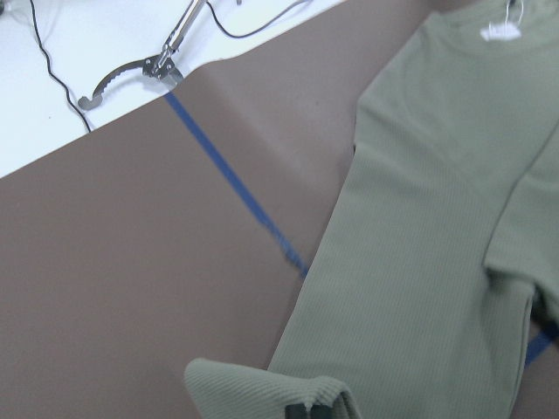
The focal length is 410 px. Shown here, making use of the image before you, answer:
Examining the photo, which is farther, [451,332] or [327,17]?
[327,17]

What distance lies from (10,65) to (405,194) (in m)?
0.670

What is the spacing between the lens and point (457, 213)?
38.6cm

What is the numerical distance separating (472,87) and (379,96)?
0.111 m

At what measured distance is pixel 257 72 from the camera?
49.7 cm

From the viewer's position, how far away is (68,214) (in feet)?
1.306

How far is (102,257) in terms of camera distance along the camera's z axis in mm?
373

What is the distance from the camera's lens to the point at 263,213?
0.394 m

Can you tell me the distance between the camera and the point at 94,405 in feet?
1.014

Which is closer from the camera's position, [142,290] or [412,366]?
[412,366]

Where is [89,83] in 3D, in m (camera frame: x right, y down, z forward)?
(-0.302, -0.204, 0.644)

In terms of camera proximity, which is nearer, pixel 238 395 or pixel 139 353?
pixel 238 395

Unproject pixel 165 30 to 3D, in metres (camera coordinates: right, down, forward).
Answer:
(-0.199, -0.315, 0.707)

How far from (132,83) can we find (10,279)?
1.260ft

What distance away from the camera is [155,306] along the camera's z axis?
34.8 centimetres

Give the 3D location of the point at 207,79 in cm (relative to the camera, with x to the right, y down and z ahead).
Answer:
(-8.8, -16.0, 49.3)

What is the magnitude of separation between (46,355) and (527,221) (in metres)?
0.438

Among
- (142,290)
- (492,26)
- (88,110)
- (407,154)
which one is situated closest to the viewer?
(142,290)

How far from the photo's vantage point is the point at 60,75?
655mm

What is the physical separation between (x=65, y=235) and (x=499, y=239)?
404 mm

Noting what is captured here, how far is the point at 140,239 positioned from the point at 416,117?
32.0cm

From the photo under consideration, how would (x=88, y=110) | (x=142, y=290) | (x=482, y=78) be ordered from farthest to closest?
(x=88, y=110) > (x=482, y=78) > (x=142, y=290)

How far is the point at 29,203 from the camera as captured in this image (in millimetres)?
406
